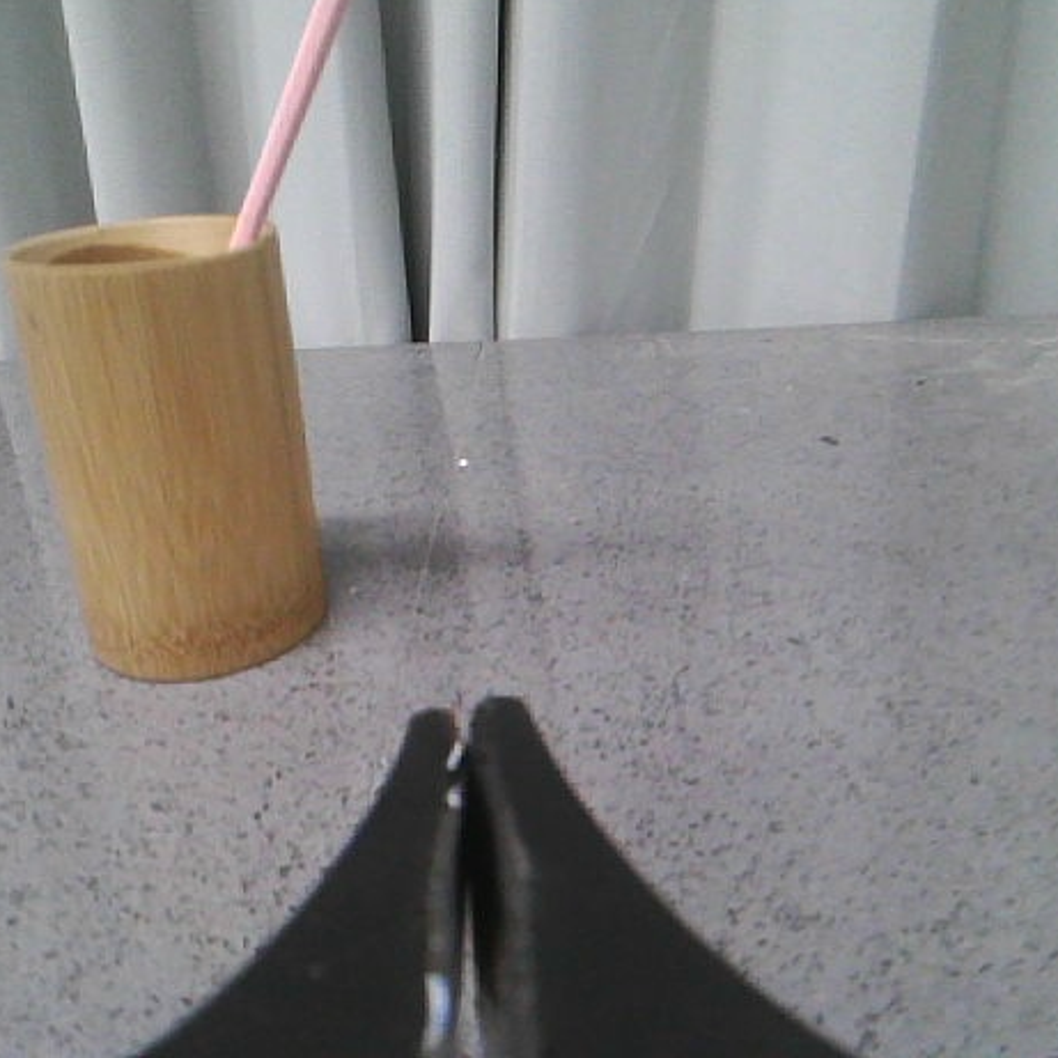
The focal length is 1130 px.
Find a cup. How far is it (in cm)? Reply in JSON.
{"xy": [154, 329], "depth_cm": 30.5}
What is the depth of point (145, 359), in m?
0.307
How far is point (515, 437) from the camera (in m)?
0.535
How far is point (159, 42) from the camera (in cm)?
65.6
